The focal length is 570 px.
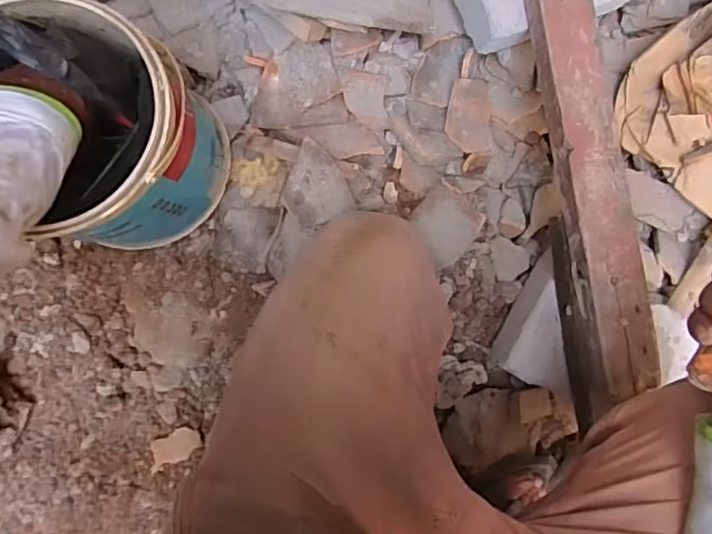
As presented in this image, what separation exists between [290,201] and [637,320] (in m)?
0.380

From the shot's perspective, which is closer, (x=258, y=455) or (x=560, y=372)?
(x=258, y=455)

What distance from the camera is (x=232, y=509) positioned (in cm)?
44.2

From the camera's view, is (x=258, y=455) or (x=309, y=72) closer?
(x=258, y=455)

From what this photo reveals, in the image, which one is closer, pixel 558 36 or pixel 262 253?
pixel 558 36

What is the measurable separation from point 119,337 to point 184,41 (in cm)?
32.5

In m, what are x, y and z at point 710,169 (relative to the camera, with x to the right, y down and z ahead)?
(0.470, -0.128, 0.684)

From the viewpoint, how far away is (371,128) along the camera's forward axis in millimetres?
654

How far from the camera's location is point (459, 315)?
681mm

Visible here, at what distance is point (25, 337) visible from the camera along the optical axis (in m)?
0.660

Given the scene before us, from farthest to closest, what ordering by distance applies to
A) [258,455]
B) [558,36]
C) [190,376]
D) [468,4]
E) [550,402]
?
[550,402], [190,376], [468,4], [558,36], [258,455]

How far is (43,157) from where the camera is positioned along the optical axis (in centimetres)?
43.5

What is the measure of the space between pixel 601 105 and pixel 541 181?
0.511 feet

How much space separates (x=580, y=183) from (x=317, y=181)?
279 mm

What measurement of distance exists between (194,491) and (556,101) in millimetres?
447

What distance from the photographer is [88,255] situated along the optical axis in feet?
2.128

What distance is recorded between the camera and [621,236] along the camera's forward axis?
1.739ft

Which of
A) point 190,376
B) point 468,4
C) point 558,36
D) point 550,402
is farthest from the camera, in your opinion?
point 550,402

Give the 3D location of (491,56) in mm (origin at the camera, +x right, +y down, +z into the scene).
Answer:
(167, -258, 659)

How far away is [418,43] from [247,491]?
0.486m

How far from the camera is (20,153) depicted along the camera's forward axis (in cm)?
41.8

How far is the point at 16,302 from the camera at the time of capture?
25.79 inches

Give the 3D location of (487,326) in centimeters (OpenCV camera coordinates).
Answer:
(16.6, 7.0, 70.2)
